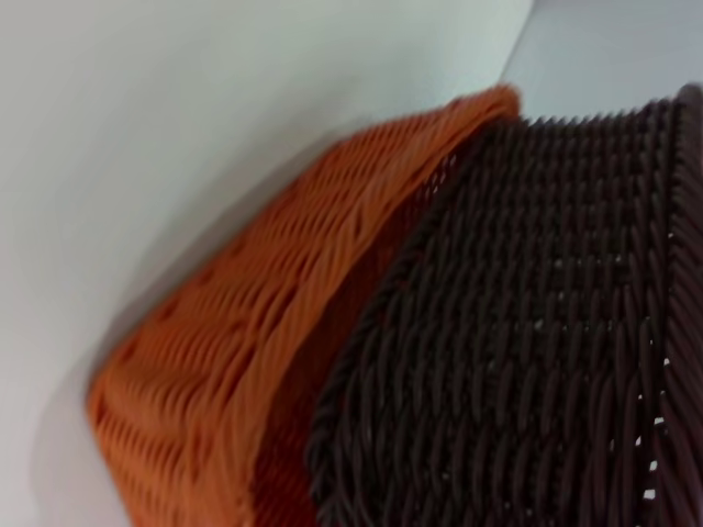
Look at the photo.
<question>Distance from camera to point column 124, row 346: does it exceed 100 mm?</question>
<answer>yes</answer>
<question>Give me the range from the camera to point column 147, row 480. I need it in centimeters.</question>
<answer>24.0 cm</answer>
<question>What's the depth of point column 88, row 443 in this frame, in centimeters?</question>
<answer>26.4 cm</answer>
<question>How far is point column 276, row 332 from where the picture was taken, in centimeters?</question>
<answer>23.0 cm</answer>
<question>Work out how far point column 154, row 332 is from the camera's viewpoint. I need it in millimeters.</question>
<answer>268 mm</answer>
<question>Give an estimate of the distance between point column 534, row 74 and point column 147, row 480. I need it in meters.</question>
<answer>0.576 m</answer>
